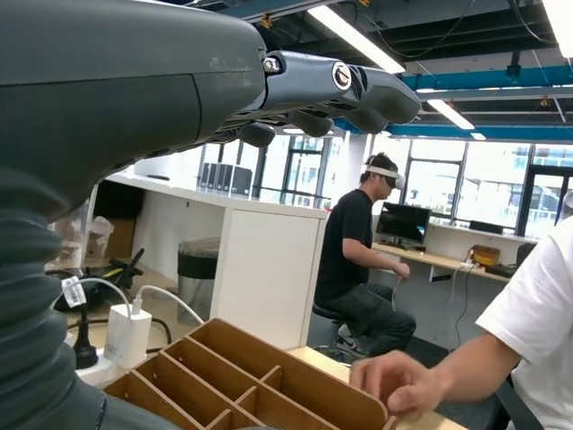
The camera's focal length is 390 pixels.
In this picture, how far from the camera is the spot at pixel 341,407? Reply in plain English.
The range from the camera to the spot at pixel 341,407 is 0.268 metres.
Estimate how far from the lens the spot at pixel 560,313 is. Reply in plain English.
In this image, the depth of the spot at pixel 560,313 is roughly 0.549 metres.
What's the distance from my viewpoint to the spot at pixel 323,381? Reply in plain English.
The spot at pixel 323,381 lies at roughly 0.279 metres from the camera.
Please identify which of the spot at pixel 221,380 and the spot at pixel 330,291 is nearest the camera. Reply in plain English.
Of the spot at pixel 221,380 and the spot at pixel 330,291, nearest the camera position is the spot at pixel 221,380.
what is distance between the spot at pixel 330,291 and the spot at pixel 341,407
Reply in plain English.
The straight-line distance between the spot at pixel 330,291 and the spot at pixel 341,407 is 1.668 metres.
